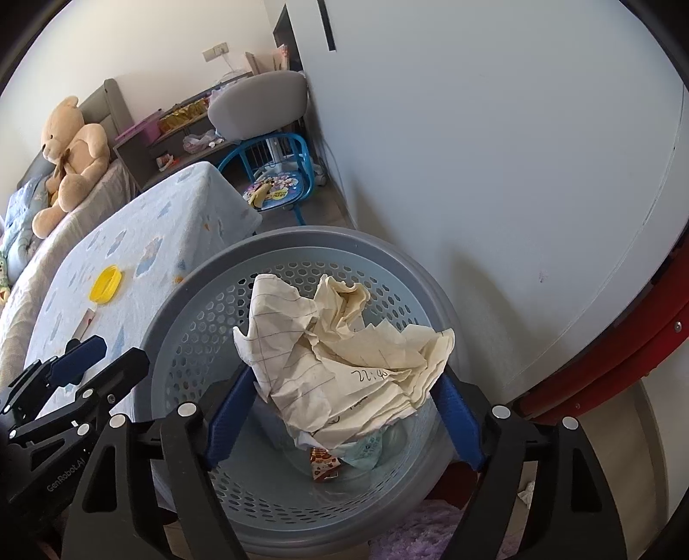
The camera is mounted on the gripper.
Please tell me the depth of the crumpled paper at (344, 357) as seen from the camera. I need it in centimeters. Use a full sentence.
The crumpled paper at (344, 357) sits 10.1 centimeters from the camera.
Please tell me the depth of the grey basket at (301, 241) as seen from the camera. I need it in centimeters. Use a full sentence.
The grey basket at (301, 241) sits 24.4 centimeters from the camera.
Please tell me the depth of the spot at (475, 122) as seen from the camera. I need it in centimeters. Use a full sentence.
The spot at (475, 122) sits 15.0 centimeters from the camera.
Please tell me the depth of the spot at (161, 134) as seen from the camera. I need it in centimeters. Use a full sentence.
The spot at (161, 134) sits 121.1 centimeters from the camera.
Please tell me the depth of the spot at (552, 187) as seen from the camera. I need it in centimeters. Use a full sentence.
The spot at (552, 187) sits 10.9 centimeters from the camera.
